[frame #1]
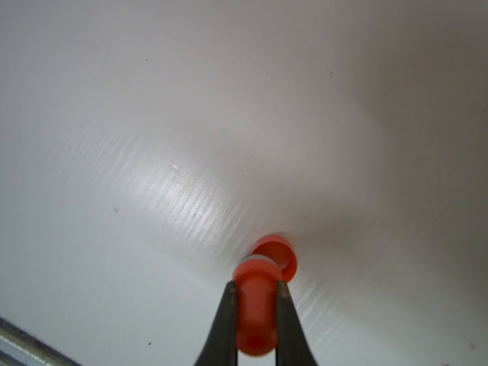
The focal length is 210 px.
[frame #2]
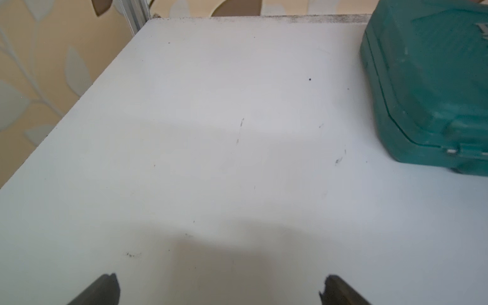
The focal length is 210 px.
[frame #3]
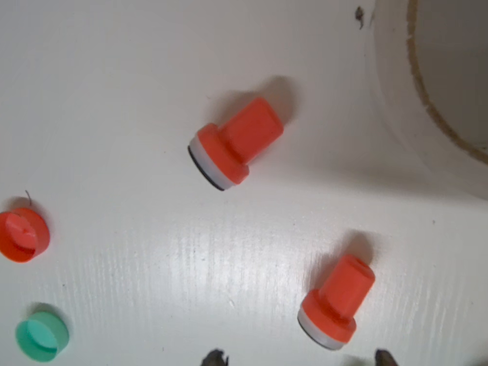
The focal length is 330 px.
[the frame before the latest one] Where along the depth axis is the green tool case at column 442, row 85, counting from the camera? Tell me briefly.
17 centimeters or so.
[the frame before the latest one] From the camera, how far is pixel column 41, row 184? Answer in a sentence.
The camera is 19 centimeters from pixel column 41, row 184.
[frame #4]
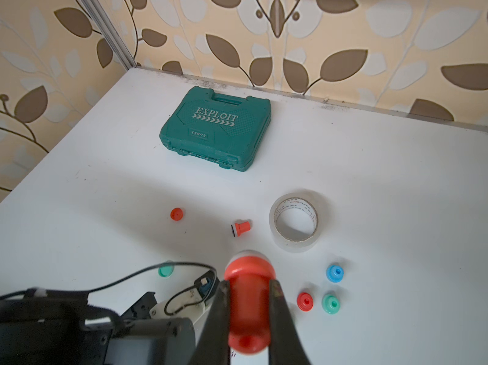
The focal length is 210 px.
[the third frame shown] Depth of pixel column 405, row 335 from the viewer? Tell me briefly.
About 15 centimeters from the camera.
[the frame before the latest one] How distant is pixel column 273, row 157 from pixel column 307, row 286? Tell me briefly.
Somewhere around 6 centimeters.
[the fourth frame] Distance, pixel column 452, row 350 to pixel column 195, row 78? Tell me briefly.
Somewhere around 85 centimeters.
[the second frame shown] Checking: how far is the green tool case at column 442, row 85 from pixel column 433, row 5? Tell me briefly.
Just about 13 centimeters.
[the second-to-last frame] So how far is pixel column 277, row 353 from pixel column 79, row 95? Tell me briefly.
roughly 15 centimeters
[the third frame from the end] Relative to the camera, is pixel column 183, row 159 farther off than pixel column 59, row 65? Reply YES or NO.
NO
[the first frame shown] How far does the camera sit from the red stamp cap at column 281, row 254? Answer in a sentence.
It's about 11 centimeters away.
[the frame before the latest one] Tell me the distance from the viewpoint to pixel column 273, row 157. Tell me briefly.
15 centimeters from the camera.
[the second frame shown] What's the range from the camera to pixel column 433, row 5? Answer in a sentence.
Pixel column 433, row 5 sits about 24 centimeters away.
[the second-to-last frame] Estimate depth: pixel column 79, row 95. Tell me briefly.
About 17 centimeters from the camera.
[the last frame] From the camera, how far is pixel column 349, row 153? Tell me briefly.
Roughly 47 centimeters from the viewpoint.
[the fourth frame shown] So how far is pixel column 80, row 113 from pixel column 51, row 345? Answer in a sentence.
The distance is about 81 centimeters.
